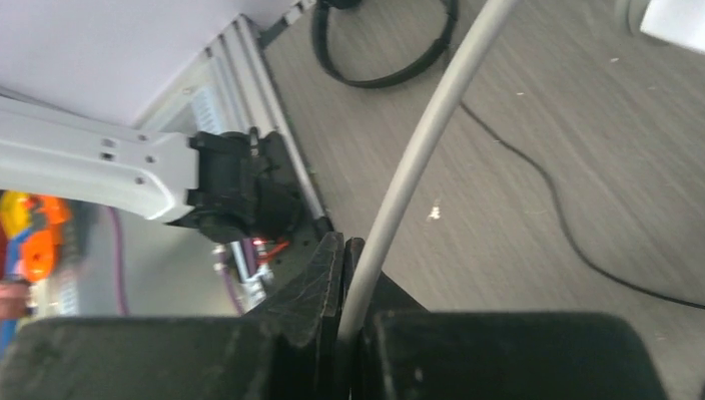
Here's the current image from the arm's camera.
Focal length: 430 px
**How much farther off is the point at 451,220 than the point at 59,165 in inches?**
Around 4.0 inches deeper.

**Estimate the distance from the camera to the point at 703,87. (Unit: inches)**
Around 12.0 inches.

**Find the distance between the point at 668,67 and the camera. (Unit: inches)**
Maybe 12.5 inches.

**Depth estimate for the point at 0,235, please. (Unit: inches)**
97.5 inches.

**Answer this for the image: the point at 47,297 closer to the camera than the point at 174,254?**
no

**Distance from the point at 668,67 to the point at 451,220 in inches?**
About 7.9 inches apart.

